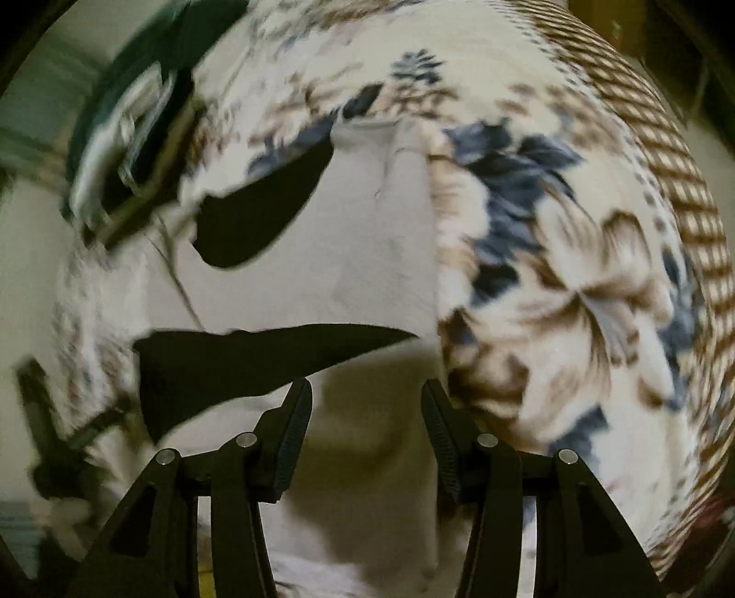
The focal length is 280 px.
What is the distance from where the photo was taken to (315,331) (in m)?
0.200

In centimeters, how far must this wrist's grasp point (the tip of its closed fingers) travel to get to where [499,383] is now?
8.5

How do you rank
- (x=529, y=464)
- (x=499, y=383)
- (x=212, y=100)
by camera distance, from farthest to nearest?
(x=212, y=100) → (x=499, y=383) → (x=529, y=464)

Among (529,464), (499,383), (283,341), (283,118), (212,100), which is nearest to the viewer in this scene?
(529,464)

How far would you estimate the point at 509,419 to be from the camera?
149mm

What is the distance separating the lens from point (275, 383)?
7.86 inches

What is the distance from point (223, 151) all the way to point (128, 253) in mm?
264

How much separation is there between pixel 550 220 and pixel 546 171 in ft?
0.137

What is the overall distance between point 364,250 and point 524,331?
4.77 inches

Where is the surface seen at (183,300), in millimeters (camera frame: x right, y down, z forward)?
(-200, -12, 264)

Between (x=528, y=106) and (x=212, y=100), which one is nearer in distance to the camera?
(x=528, y=106)

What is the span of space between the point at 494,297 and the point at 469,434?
0.350 ft

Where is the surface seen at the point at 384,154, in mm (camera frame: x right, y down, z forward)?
(16, -125, 201)

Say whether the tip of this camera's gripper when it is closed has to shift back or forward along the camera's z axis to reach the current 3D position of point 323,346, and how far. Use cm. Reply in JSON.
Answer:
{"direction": "forward", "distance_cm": 6.4}

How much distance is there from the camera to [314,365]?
0.191m

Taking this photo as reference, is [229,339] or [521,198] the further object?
[229,339]

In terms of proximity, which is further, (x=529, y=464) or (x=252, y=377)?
(x=252, y=377)

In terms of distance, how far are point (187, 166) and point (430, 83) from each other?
1.090ft

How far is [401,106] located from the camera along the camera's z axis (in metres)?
0.206

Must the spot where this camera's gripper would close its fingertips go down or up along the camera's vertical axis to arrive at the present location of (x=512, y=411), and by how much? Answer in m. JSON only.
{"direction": "down", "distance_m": 0.025}

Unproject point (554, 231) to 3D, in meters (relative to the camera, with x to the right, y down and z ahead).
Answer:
(0.127, -0.053, 0.153)

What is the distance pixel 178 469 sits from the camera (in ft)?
0.194

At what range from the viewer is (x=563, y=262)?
0.149 m

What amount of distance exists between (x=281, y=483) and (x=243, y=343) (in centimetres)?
17.4

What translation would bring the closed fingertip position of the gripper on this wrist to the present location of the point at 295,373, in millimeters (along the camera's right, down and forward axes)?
(-51, 8, 66)

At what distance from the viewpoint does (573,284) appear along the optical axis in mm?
145

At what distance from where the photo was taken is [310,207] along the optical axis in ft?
0.719
